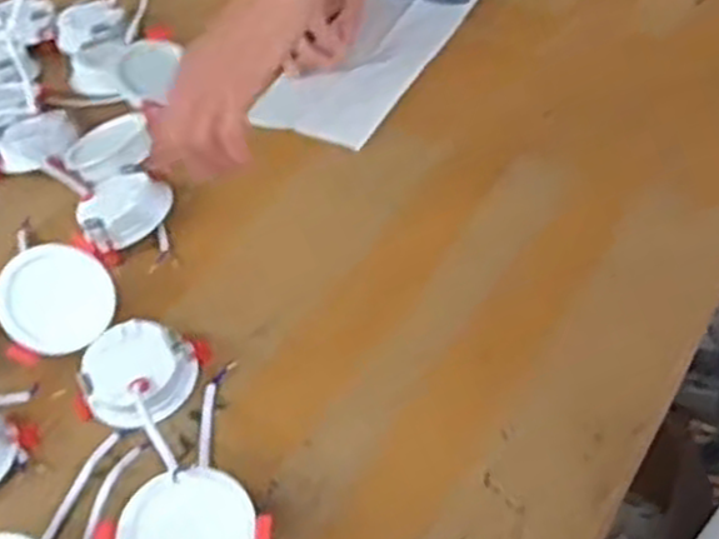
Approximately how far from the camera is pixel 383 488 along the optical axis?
54.4 centimetres

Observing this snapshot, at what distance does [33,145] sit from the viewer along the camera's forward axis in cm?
79.6

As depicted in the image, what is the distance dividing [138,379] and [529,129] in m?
0.35

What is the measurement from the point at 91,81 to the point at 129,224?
0.20 metres

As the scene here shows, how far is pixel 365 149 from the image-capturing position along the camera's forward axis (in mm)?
739

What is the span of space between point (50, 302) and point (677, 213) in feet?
1.43

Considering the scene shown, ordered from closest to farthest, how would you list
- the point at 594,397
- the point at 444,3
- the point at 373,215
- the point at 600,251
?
1. the point at 594,397
2. the point at 600,251
3. the point at 373,215
4. the point at 444,3

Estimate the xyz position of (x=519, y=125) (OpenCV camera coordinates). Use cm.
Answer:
(13.3, -11.8, 73.1)

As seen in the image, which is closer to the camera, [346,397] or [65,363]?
[346,397]

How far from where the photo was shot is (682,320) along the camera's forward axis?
0.57m

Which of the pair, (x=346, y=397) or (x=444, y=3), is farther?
(x=444, y=3)

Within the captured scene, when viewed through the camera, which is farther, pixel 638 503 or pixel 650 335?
pixel 638 503

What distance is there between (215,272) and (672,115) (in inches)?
14.65

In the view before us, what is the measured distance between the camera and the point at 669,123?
68.4cm

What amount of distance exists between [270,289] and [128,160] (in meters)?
0.18

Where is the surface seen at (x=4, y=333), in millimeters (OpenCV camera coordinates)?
(-231, 45, 661)

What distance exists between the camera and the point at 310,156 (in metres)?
0.74

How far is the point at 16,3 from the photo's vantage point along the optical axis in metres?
0.93

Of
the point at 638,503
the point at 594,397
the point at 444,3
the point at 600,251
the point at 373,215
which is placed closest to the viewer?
the point at 594,397

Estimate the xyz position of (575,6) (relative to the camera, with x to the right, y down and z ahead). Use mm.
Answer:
(200, -240, 811)

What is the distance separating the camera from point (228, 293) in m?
0.68

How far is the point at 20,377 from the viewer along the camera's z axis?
25.68 inches

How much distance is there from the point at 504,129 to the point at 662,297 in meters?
0.22
